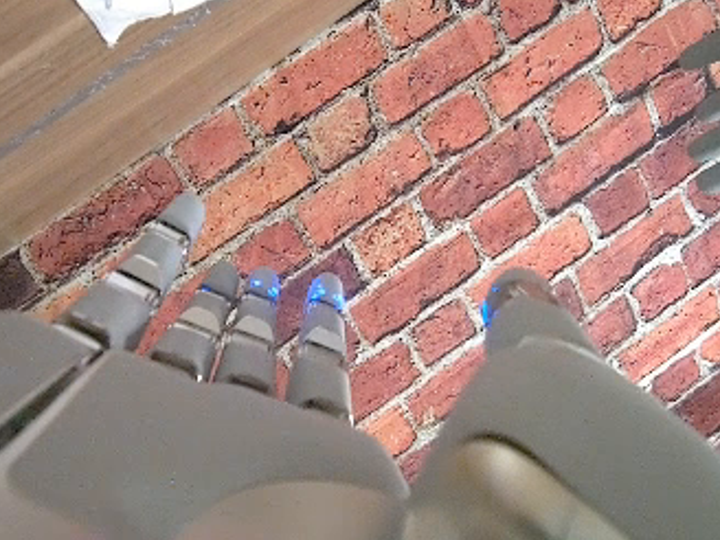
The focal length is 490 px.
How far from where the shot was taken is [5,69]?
0.217m

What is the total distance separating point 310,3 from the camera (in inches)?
18.11

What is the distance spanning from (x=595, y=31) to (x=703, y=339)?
0.447 meters

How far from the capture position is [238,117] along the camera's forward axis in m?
0.575

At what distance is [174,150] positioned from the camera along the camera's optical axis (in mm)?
555

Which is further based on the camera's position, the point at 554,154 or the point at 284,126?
the point at 554,154

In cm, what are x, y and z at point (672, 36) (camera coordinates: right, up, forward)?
(41.7, 29.4, 73.5)

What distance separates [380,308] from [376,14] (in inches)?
13.39

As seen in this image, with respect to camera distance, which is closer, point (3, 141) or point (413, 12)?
point (3, 141)

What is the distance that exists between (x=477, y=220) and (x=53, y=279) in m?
0.533

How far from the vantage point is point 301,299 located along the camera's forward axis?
0.610 metres

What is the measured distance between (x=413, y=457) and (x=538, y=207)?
35.3cm

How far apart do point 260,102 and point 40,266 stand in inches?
12.44

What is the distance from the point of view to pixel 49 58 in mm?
236

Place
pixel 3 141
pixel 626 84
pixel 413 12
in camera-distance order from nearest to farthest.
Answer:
pixel 3 141 < pixel 413 12 < pixel 626 84

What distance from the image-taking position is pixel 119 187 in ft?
1.773

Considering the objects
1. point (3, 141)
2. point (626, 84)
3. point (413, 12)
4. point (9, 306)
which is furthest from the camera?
point (626, 84)

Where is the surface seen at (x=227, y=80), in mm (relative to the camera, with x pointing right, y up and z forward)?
(-142, 185, 500)

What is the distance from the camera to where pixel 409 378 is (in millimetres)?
663

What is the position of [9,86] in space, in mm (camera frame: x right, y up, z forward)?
(-185, 90, 234)

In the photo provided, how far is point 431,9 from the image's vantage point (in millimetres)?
633

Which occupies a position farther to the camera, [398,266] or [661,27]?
[661,27]

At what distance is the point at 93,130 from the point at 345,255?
33.2 centimetres
